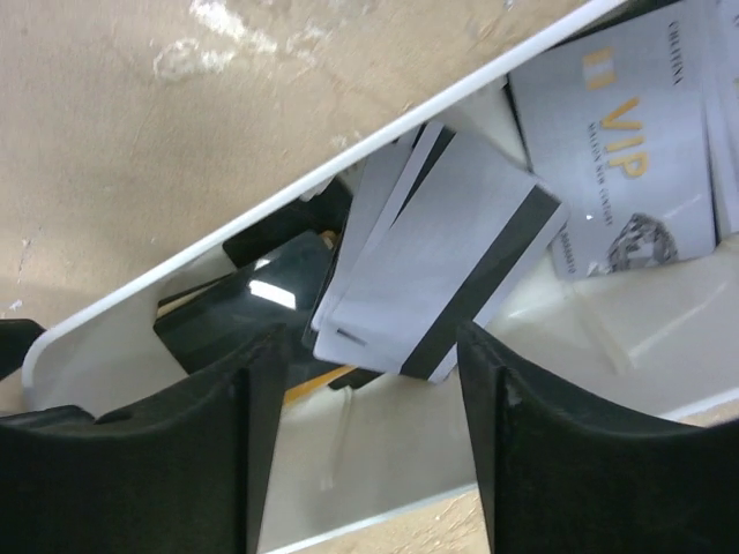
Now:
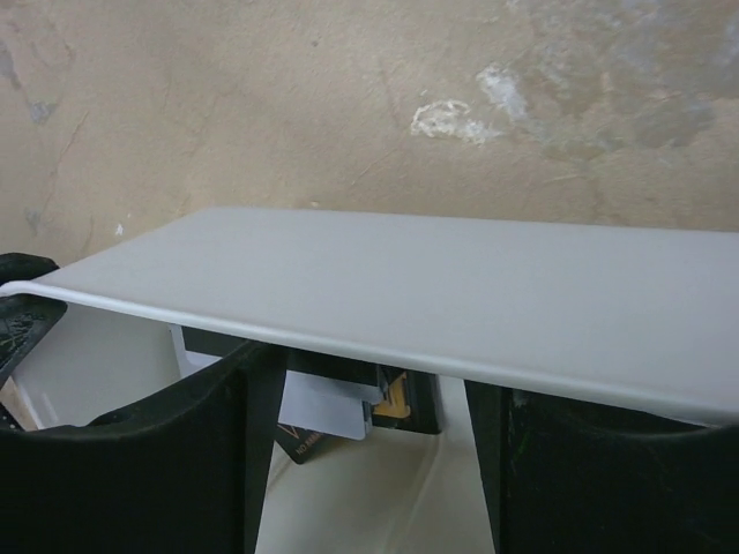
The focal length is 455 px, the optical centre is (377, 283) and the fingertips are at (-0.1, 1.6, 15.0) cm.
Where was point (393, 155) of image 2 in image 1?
[153, 112]
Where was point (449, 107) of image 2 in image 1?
[180, 48]
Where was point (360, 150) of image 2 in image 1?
[123, 120]
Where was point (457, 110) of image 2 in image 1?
[188, 48]
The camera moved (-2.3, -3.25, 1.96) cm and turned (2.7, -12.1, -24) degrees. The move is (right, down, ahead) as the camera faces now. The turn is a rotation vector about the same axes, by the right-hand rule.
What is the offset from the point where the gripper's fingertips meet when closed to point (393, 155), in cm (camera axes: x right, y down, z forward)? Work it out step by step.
Same point in image 1: (153, 112)
Lens distortion: small
Without the rotation = (153, 112) rotated by (-2.7, 12.1, 24) degrees = (338, 94)
Parallax in y = 94 - 155 = -61 px
Pixels from centre = 94 - 283 = -189 px
Depth = (focal length * move down - pixels from centre * move ahead) / parallax = (455 * (-3.25) - (-189) * 1.96) / (-61) = (-1478.75 - (-370.44)) / (-61) = -1108.31 / (-61) = 18.2 cm
Right of the camera = (x - centre x) * depth / focal length = (393 - 377) * 18.2 / 455 = 0.6 cm
Down from the camera = (y - centre y) * depth / focal length = (155 - 283) * 18.2 / 455 = -5.1 cm
From the fingertips = (right, down, depth) - fingertips = (0.6, -5.1, 18.2) - (-0.1, 1.6, 15.0) = (0.7, -6.7, 3.2) cm
Between the fingers? no
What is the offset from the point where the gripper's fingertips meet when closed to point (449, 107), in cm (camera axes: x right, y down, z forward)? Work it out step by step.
Same point in image 1: (180, 48)
Lens distortion: small
Without the rotation = (180, 48) rotated by (-2.7, 12.1, 24) degrees = (385, 47)
Parallax in x = 385 - 449 = -64 px
Pixels from centre = 385 - 377 = 8 px
Depth = (focal length * move right - pixels from centre * move ahead) / parallax = (455 * (-2.3) - 8 * 1.96) / (-64) = (-1046.5 - 15.68) / (-64) = -1062.18 / (-64) = 16.6 cm
Right of the camera = (x - centre x) * depth / focal length = (449 - 377) * 16.6 / 455 = 2.6 cm
Down from the camera = (y - centre y) * depth / focal length = (107 - 283) * 16.6 / 455 = -6.4 cm
From the fingertips = (right, down, depth) - fingertips = (2.6, -6.4, 16.6) - (-0.1, 1.6, 15.0) = (2.7, -8.0, 1.6) cm
Between the fingers? no
